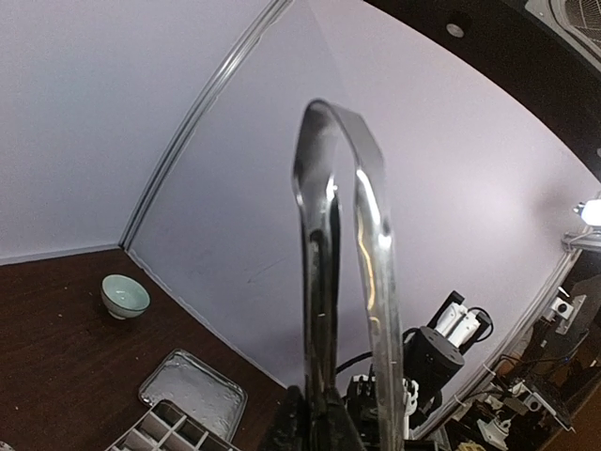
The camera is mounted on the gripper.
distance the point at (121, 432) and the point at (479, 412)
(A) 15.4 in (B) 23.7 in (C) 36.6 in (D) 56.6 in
(D) 56.6 in

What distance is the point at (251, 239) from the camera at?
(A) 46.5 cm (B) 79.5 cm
(B) 79.5 cm

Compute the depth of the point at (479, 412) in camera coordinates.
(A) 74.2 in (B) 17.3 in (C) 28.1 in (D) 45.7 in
(D) 45.7 in

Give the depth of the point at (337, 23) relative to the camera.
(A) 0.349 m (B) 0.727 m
(B) 0.727 m

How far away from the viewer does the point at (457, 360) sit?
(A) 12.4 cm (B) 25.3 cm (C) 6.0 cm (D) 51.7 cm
(B) 25.3 cm

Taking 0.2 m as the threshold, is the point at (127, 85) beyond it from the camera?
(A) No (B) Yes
(B) Yes

